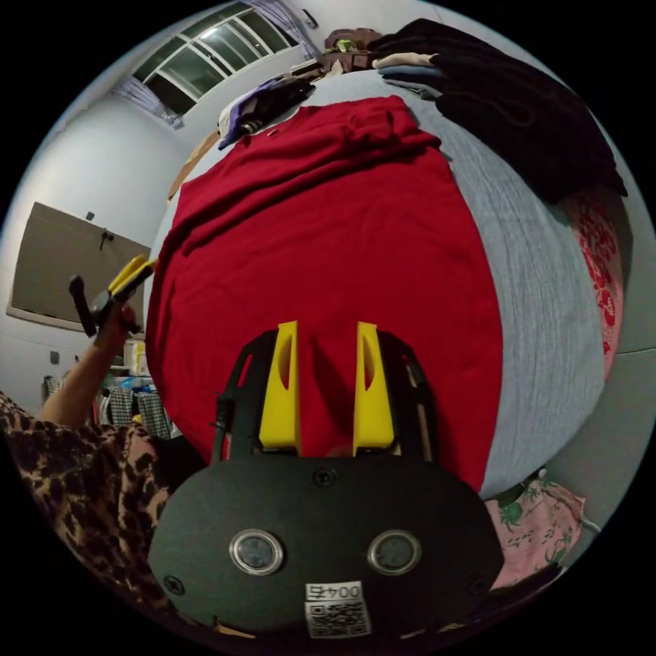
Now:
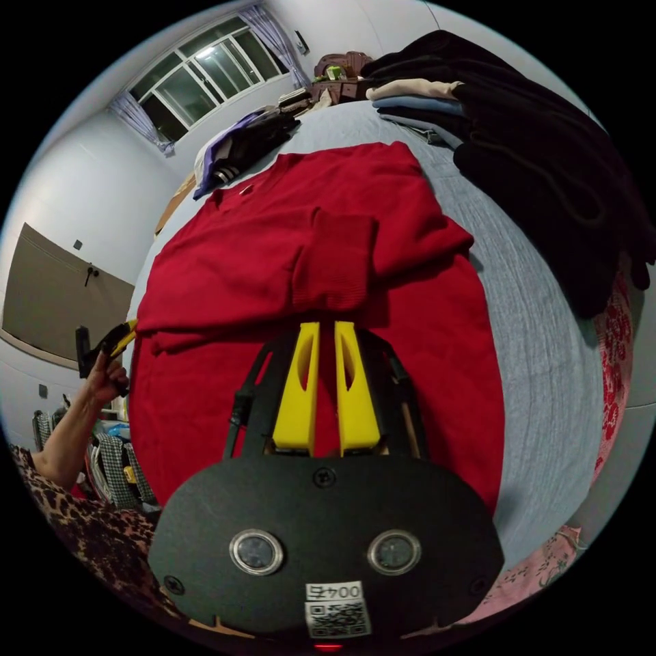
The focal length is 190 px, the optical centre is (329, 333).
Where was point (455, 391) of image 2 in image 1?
[433, 213]
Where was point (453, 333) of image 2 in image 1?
[427, 185]
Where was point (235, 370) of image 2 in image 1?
[266, 228]
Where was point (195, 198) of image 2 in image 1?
[220, 148]
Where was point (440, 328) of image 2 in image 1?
[418, 182]
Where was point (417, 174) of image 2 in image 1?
[403, 111]
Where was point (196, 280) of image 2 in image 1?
[235, 184]
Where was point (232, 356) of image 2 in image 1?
[264, 220]
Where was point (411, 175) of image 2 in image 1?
[399, 111]
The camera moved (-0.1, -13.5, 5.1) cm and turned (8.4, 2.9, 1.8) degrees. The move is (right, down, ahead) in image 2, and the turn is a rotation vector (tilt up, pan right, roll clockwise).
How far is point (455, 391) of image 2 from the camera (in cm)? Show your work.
Same point in image 1: (433, 213)
Lens distortion: too large to triangulate
Depth ≈ 11.2 cm
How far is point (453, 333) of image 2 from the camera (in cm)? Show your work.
Same point in image 1: (427, 185)
Lens distortion: too large to triangulate
Depth ≈ 12.2 cm
